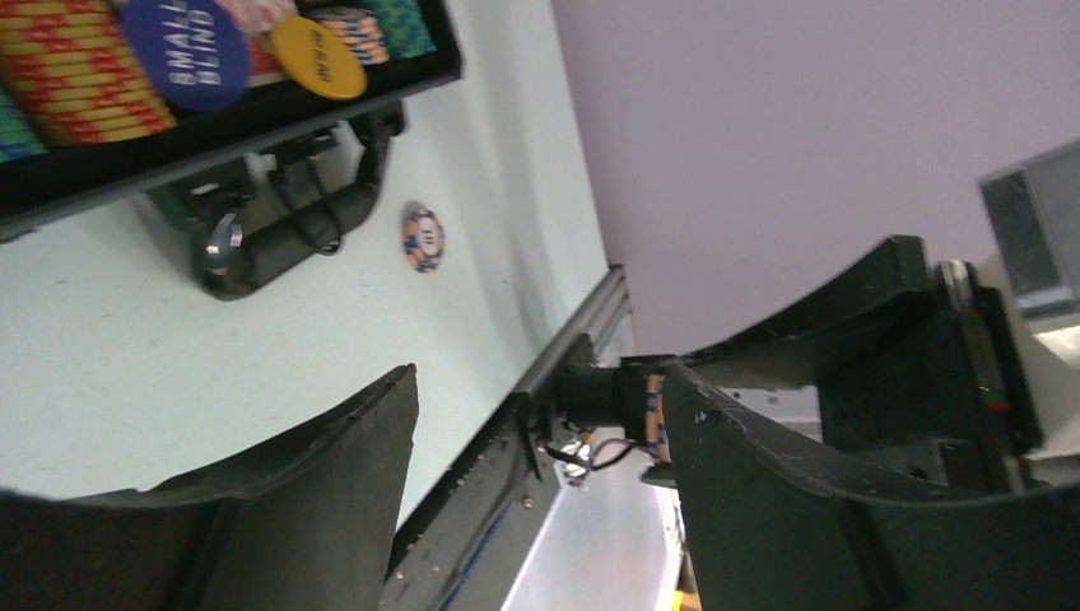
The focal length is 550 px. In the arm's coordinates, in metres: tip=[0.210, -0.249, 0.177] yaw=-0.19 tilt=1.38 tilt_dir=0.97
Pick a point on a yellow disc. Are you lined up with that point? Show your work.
Yellow disc: pixel (320, 64)
Going straight down, the gripper lands at: (156, 400)
Offset right in the picture ~ 0.027 m
Offset up in the picture ~ 0.164 m
Picture right, in the arm's axes = (cos(yaw), sin(yaw)) = (cos(-0.19), sin(-0.19)) = (0.982, -0.189)
Picture up, in the arm's axes = (-sin(yaw), cos(yaw)) = (0.189, 0.982)
Move = offset right * picture right + offset up * picture up = 0.027 * (0.982, -0.189) + 0.164 * (0.189, 0.982) = (0.058, 0.156) m
Target = tip + move = (0.210, -0.249) + (0.058, 0.156) = (0.268, -0.093) m
Length of the move = sqrt(0.058**2 + 0.156**2) = 0.166 m
Lined up (within 0.02 m)? 0.166 >= 0.02, so no
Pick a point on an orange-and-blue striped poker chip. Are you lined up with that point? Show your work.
Orange-and-blue striped poker chip: pixel (426, 234)
Going straight down, the gripper lands at: (156, 400)
Offset right in the picture ~ 0.161 m
Offset up in the picture ~ 0.128 m
Picture right, in the arm's axes = (cos(yaw), sin(yaw)) = (cos(-0.19), sin(-0.19)) = (0.982, -0.189)
Picture up, in the arm's axes = (-sin(yaw), cos(yaw)) = (0.189, 0.982)
Move = offset right * picture right + offset up * picture up = 0.161 * (0.982, -0.189) + 0.128 * (0.189, 0.982) = (0.182, 0.095) m
Target = tip + move = (0.210, -0.249) + (0.182, 0.095) = (0.392, -0.154) m
Length of the move = sqrt(0.182**2 + 0.095**2) = 0.205 m
Lined up (within 0.02 m)? 0.205 >= 0.02, so no
